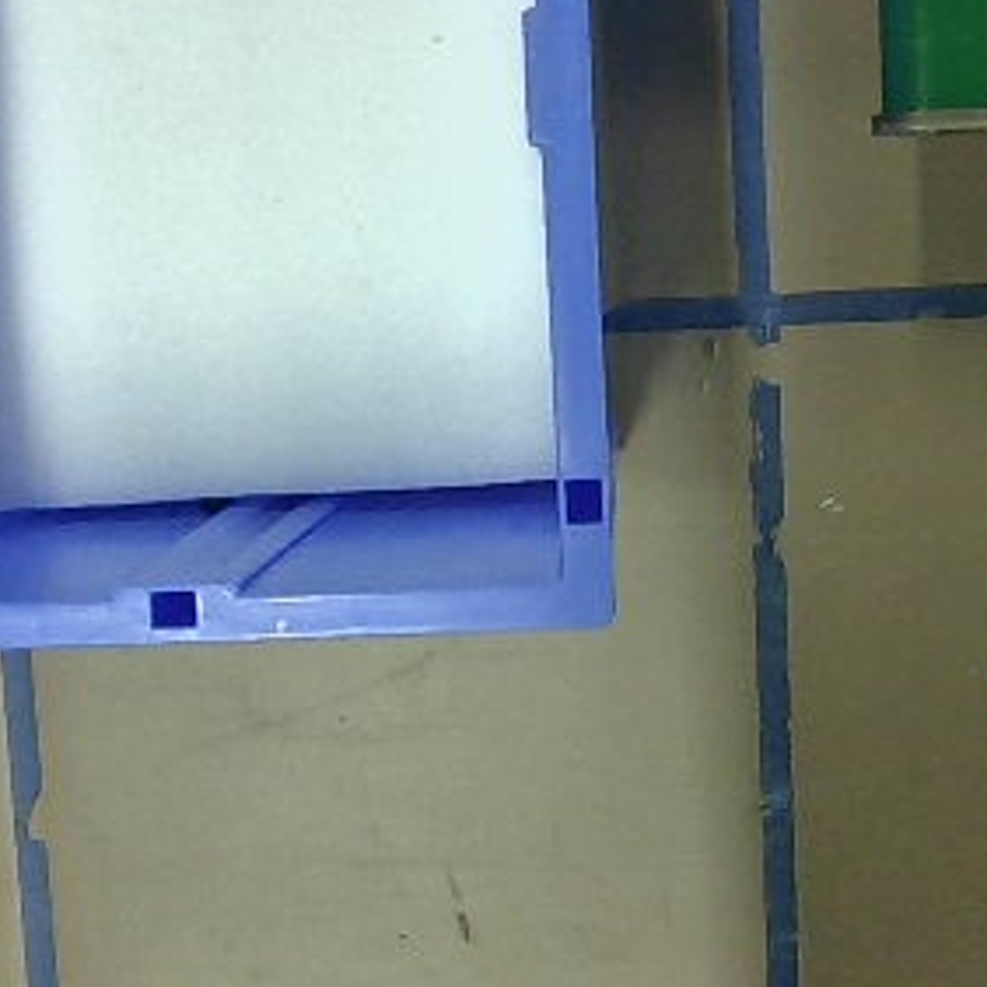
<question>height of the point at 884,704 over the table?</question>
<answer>Its height is 0.0in.</answer>
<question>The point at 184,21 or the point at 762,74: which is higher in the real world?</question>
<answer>It's the point at 184,21.</answer>
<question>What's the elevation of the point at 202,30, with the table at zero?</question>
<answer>Its height is 1.2in.</answer>
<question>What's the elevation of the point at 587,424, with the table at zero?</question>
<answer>Its height is 5.4in.</answer>
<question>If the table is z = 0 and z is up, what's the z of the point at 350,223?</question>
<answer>Its height is 1.3in.</answer>
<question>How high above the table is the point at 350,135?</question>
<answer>Its height is 1.2in.</answer>
